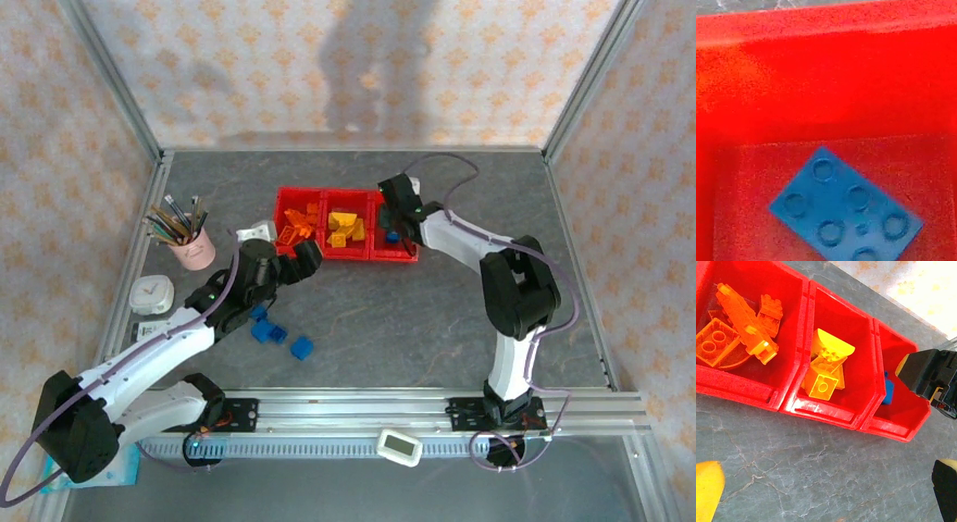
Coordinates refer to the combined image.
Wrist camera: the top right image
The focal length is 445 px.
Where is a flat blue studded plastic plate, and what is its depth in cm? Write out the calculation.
Location: (846, 216)
Edge pixels: (794, 178), (897, 259)
Size in the image = √((897 - 794)² + (259 - 178)²) = 131 px
Actual size ≈ 4.5 cm
Distance from the camera = focal length × actual size / size in the image = 445 × 4.5 / 131 = 15.3 cm
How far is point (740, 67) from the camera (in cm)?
12.9
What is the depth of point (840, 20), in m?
0.115
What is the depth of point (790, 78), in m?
0.135
